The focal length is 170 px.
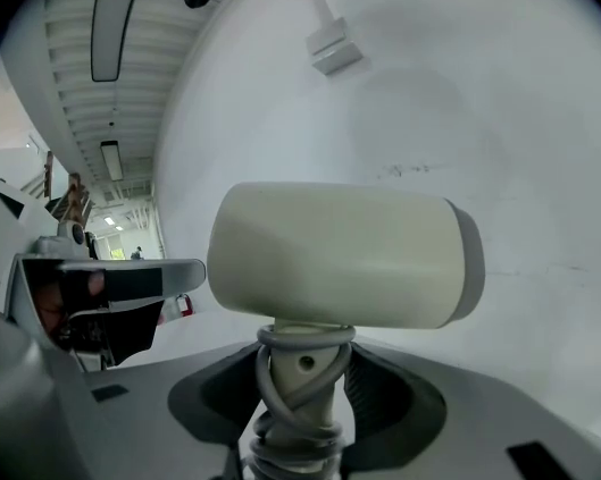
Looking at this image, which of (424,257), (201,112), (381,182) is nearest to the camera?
(424,257)

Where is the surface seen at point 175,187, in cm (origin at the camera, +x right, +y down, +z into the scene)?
(-96.8, -41.8, 116.8)

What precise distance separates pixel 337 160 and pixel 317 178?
0.053 metres

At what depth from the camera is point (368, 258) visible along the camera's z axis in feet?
0.209

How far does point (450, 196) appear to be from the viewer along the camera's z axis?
0.589 feet

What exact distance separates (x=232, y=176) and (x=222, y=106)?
28.4 centimetres

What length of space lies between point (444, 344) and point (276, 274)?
1.050 ft

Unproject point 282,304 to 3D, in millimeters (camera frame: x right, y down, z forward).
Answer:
(-8, 28, 72)

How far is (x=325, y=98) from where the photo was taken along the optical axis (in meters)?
0.271

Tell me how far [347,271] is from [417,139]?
0.811ft

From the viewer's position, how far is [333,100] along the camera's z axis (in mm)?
262

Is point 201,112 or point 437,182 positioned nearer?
point 437,182

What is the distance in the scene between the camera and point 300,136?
326 millimetres

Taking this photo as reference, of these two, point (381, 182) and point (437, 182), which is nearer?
point (437, 182)

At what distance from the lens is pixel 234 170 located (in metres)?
0.515

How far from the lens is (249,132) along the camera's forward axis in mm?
434

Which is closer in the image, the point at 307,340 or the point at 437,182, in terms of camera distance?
the point at 307,340

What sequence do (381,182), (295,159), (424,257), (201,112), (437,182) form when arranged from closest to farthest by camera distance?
(424,257) → (437,182) → (381,182) → (295,159) → (201,112)

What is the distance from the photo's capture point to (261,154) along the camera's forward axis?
1.360 feet

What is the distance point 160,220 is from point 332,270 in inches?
124.78

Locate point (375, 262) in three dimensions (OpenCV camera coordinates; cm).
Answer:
(2.9, 0.9, 6.3)

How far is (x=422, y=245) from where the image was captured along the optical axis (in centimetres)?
6.2

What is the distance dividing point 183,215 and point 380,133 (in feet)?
4.232
